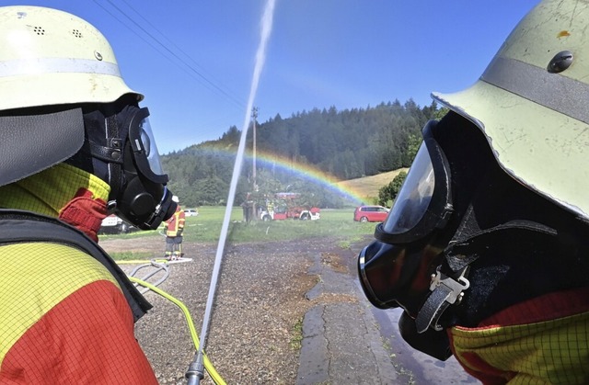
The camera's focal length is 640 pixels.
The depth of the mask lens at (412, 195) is eighty-one centimetres.
